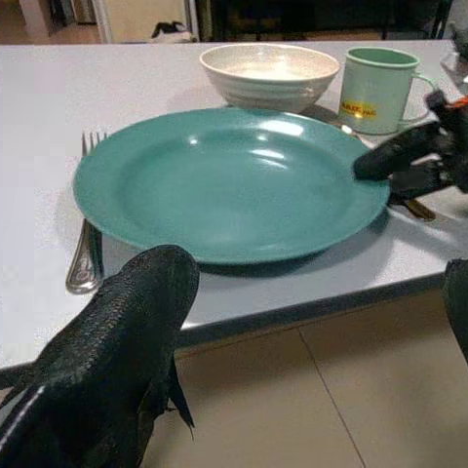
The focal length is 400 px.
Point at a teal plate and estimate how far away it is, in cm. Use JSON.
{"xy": [237, 185], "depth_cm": 33.1}
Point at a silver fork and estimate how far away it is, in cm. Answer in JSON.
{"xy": [85, 275], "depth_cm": 25.0}
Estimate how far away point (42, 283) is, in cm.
24.5
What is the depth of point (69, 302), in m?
0.235
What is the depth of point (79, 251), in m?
0.266
